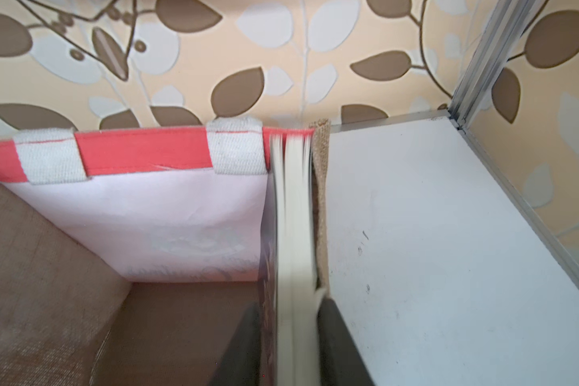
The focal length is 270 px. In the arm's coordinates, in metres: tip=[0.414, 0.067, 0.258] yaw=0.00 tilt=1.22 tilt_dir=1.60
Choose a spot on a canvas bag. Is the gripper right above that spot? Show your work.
Canvas bag: at (25, 326)
Going straight down, the gripper lands at: (286, 317)
Offset right in the picture ≈ -0.200 m
Offset up in the picture ≈ 0.024 m (as if seen from straight overhead; perspective puts the point's pixel below the landing spot)
Picture right, in the arm's axes = (cos(yaw), sin(yaw)) = (cos(0.00), sin(0.00)) = (1.000, 0.000)
Picture up, in the arm's axes = (-sin(yaw), cos(yaw)) = (0.000, 1.000)
Move = offset right × picture right + offset up × picture up = -0.200 × (1.000, 0.000) + 0.024 × (0.000, 1.000) = (-0.200, 0.024) m
Goal = tip + move = (0.414, 0.067) + (-0.200, 0.024) = (0.214, 0.091) m
Length of the move = √((-0.200)² + 0.024²) = 0.201 m
Lined up (within 0.02 m)? 0.201 ≥ 0.02, so no
